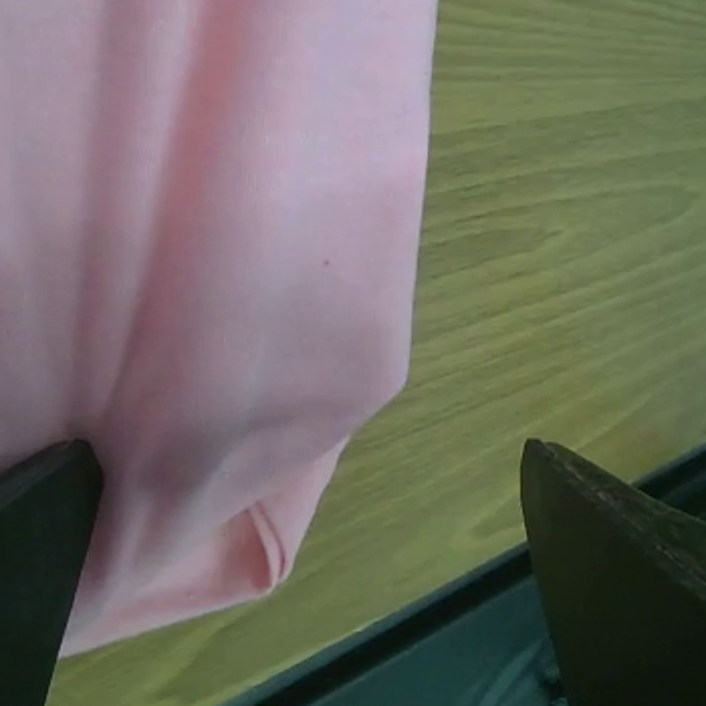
### my fingertips and the pink fabric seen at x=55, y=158: how far apart?
(A) 29.8 cm
(B) 62.3 cm
(C) 6.8 cm
(D) 14.2 cm
C

